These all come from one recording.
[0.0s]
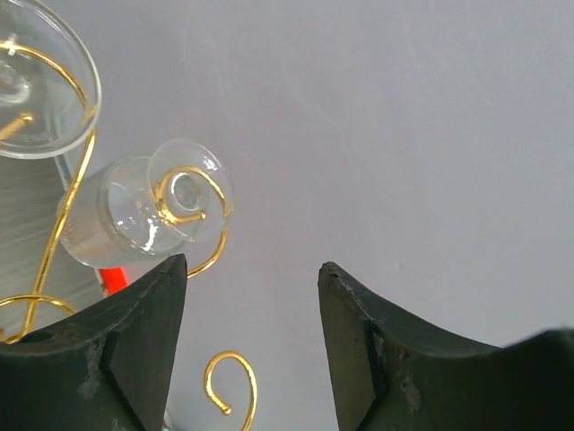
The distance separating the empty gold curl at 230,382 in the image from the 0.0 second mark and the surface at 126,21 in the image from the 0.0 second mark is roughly 42.5cm.
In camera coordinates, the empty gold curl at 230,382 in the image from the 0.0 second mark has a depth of 47.9cm.
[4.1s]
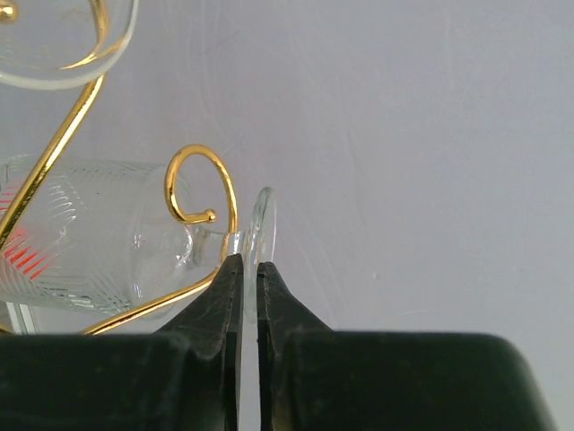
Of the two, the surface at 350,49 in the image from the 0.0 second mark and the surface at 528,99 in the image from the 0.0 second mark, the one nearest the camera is the surface at 528,99 in the image from the 0.0 second mark.
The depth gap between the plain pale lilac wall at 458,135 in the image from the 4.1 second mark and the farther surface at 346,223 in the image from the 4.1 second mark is 4.3cm.
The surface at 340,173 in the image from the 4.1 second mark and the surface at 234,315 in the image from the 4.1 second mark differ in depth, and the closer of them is the surface at 234,315 in the image from the 4.1 second mark.
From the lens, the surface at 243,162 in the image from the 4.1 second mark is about 30.1cm away.
